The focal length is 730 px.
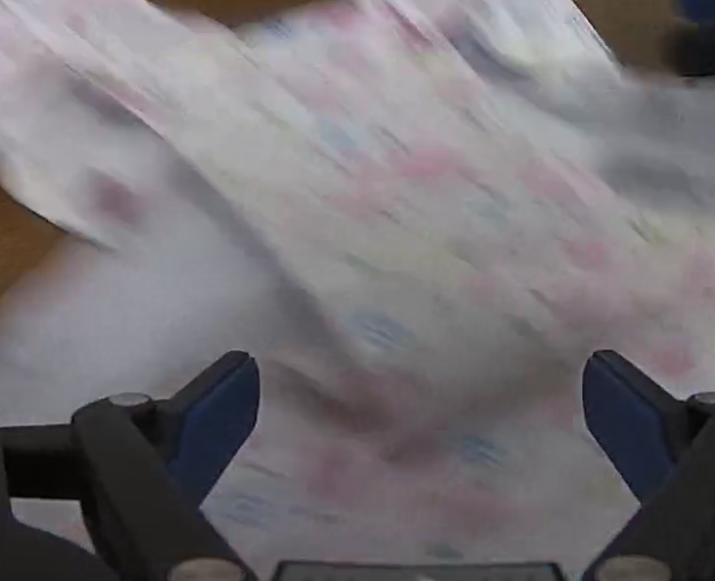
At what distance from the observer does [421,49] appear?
0.270 m

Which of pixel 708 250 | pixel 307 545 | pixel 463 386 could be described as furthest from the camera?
pixel 708 250

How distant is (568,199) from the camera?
241 mm

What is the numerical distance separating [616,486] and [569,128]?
136 mm

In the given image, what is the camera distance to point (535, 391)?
200 mm

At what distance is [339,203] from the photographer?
22.1 centimetres

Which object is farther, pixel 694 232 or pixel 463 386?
pixel 694 232

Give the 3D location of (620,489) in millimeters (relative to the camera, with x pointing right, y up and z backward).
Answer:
(70, -56, -186)

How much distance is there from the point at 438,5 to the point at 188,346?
174mm

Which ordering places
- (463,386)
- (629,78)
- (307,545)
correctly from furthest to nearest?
(629,78) → (463,386) → (307,545)

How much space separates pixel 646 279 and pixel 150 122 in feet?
0.548

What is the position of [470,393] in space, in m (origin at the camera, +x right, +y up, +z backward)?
(0.030, -0.028, -0.196)

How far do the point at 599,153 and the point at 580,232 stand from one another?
4.1 centimetres

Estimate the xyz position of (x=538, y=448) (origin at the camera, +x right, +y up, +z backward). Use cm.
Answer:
(4.7, -4.3, -19.1)

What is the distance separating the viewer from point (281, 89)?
0.242 metres

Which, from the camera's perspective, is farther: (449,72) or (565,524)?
(449,72)

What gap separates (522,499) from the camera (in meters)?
0.181

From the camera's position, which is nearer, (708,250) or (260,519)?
(260,519)

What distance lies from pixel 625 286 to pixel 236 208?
0.407ft

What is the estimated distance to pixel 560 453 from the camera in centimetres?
19.0

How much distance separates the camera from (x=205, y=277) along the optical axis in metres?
0.199

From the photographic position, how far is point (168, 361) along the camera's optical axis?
18.3cm

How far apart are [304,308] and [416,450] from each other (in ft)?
0.160
